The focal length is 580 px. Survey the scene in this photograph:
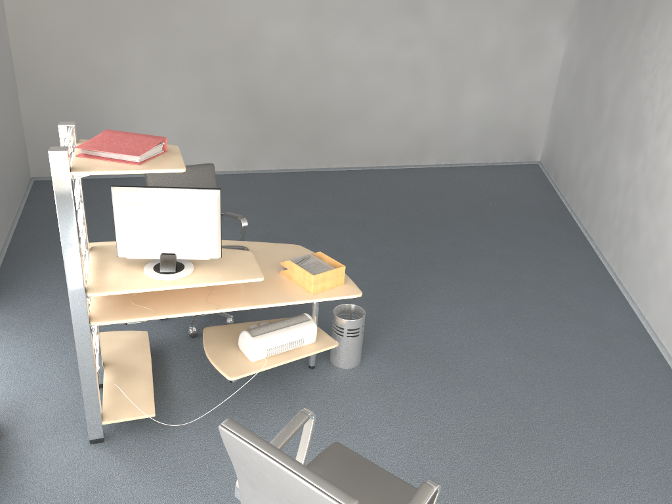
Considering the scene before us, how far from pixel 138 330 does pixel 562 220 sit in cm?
481

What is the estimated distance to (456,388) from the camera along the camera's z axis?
12.1 ft

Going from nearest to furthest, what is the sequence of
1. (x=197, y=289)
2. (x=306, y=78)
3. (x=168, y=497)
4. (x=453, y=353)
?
(x=168, y=497) < (x=197, y=289) < (x=453, y=353) < (x=306, y=78)

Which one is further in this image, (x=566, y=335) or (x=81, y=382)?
(x=566, y=335)

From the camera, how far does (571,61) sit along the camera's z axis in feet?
25.5

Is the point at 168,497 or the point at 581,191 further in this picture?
the point at 581,191

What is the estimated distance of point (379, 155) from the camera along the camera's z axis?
798 centimetres

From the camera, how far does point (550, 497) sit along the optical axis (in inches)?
115

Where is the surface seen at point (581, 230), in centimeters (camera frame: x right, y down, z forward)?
(270, -24, 640)

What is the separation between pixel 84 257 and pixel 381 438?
74.0 inches

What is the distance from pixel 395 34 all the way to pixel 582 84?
2383 mm

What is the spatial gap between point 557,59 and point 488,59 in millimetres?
1130

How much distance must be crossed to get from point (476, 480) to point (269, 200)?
14.0 feet

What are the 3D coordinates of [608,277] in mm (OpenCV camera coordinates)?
(2494, 237, 5323)

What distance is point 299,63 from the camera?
7.11 m

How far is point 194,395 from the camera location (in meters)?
3.45

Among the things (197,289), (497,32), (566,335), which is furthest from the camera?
(497,32)

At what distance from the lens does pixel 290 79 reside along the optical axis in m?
7.16

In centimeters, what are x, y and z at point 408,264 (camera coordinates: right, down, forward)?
(66, 12, 529)

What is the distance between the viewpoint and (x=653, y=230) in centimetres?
466

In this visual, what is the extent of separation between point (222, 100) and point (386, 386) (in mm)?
4601

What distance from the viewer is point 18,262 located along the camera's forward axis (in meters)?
4.83

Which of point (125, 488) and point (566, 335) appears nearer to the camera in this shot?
point (125, 488)
